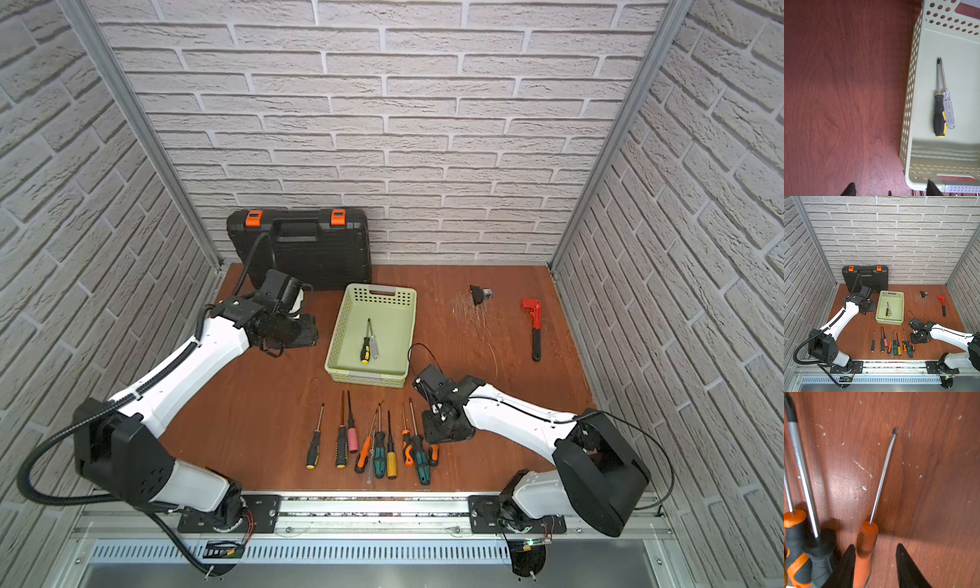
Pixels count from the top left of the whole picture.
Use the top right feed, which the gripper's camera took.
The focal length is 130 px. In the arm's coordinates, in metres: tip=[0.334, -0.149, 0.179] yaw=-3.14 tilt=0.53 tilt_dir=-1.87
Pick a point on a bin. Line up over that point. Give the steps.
Bin: at (967, 77)
Going straight down, the gripper lands at: (879, 142)
Offset right in the image ≈ 0.204 m
Offset up in the image ≈ 0.135 m
Image right, in the arm's axes = (cos(yaw), sin(yaw)) = (cos(-3.14), sin(-3.14)) = (-1.000, -0.002)
Image up, in the arm's axes = (-sin(yaw), cos(yaw)) = (0.002, -1.000)
Move = offset right * image right + offset up * image up = 0.204 * (-1.000, -0.002) + 0.135 * (0.002, -1.000) = (-0.204, -0.135) m
New position = tip + move = (0.334, -0.149) + (-0.204, -0.135) = (0.130, -0.284) m
Length of the move = sqrt((-0.204)^2 + (-0.135)^2) = 0.245 m
Already lined up (within 0.02 m)? 0.245 >= 0.02, so no
